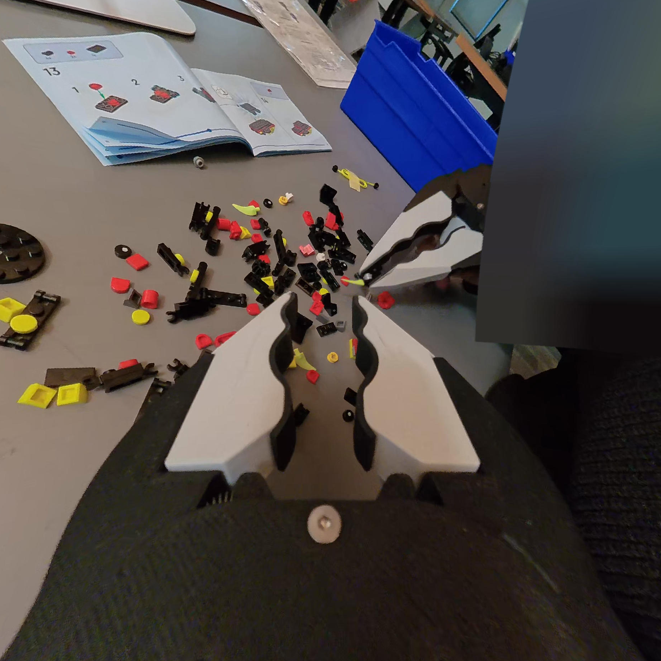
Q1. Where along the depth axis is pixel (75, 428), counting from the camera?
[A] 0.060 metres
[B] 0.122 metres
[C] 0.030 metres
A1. B

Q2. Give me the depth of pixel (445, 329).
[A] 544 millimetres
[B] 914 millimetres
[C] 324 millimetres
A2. C

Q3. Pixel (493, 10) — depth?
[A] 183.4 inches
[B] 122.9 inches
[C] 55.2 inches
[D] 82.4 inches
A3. A

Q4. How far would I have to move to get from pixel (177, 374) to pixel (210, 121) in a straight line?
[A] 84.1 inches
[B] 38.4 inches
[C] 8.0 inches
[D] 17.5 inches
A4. C

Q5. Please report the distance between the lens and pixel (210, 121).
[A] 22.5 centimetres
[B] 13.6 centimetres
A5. A

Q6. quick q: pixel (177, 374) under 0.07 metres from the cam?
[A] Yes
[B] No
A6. B

